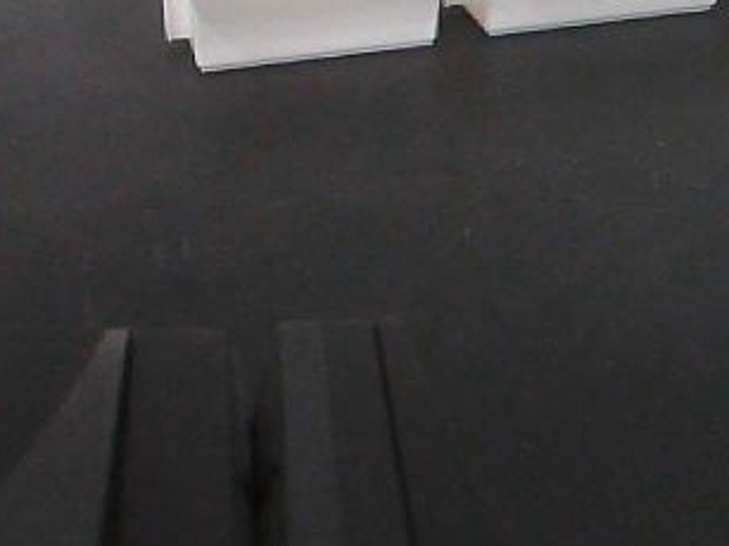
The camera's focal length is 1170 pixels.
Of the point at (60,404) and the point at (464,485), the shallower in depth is the point at (464,485).
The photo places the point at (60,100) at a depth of 57.7cm.
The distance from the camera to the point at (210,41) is 58.8cm.
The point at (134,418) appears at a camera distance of 9.8cm.
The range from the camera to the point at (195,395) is 10.2cm.
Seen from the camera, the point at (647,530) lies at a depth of 34.5cm.
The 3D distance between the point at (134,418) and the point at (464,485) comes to 2.8cm.
